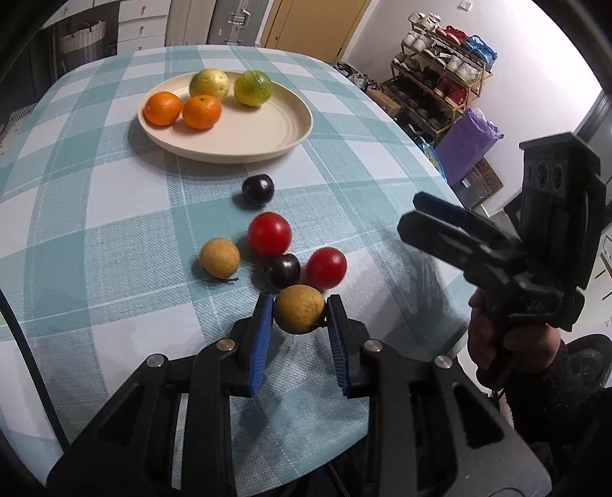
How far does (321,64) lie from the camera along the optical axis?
0.50 meters

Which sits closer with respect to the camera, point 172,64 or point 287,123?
point 287,123

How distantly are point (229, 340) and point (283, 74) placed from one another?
0.46 metres

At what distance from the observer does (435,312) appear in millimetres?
199

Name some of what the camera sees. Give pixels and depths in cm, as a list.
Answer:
- yellow fruit [209, 83]: 20.2 cm
- dark plum [281, 270]: 14.8 cm
- shoe rack [443, 87]: 109.6 cm
- green citrus [253, 87]: 22.9 cm
- tan round fruit [299, 309]: 11.3 cm
- cream plate [267, 130]: 24.6 cm

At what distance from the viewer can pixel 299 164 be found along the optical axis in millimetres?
236

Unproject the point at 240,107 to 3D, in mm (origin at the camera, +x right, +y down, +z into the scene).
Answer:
(-74, -165, 254)

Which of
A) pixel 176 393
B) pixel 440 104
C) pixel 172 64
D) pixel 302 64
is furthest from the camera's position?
pixel 440 104

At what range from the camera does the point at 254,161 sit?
0.20m

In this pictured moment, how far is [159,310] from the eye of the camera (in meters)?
0.12

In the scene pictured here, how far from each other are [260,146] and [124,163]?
5.46 inches

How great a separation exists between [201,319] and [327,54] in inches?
107.52

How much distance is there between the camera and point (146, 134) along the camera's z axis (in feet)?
0.62

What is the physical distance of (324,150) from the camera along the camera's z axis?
266 mm

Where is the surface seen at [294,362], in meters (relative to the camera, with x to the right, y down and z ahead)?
(-0.004, 0.080, 0.138)

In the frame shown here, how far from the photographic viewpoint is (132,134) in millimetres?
185

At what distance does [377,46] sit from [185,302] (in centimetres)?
259.1

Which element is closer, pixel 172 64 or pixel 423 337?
pixel 423 337
